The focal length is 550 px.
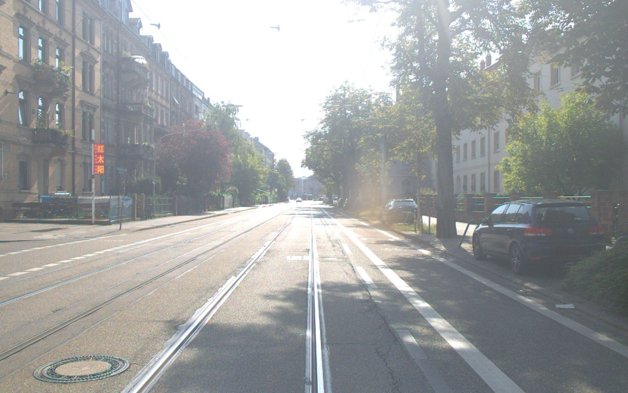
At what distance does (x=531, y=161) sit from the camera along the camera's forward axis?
2676cm

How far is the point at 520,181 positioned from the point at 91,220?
22.3 metres

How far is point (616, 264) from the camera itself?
8507 millimetres

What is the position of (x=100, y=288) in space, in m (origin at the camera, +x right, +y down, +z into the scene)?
(-3.78, 1.56, 9.70)

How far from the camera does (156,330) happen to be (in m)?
6.72

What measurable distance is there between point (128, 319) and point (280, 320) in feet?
6.56

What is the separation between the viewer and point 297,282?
10.5 metres

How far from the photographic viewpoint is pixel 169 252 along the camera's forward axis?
1699 centimetres

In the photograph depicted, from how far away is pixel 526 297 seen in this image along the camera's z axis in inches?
371

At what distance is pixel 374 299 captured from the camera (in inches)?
347

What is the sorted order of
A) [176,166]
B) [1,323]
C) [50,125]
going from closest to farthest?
[1,323] → [50,125] → [176,166]

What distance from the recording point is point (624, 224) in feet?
51.3

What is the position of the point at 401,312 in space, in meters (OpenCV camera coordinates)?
(1.26, 1.59, 7.89)

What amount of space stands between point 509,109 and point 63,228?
2332 cm

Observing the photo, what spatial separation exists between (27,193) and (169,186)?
29269 mm

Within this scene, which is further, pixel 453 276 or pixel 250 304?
pixel 453 276

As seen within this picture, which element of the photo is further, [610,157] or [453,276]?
[610,157]

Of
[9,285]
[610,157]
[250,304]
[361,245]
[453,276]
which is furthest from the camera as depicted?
[610,157]

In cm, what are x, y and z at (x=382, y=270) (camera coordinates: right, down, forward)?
(160, 163, 1267)

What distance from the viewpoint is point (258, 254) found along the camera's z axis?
16.2 meters

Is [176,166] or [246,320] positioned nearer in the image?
[246,320]

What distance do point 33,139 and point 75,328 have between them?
30591 millimetres

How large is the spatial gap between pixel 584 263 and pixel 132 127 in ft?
160
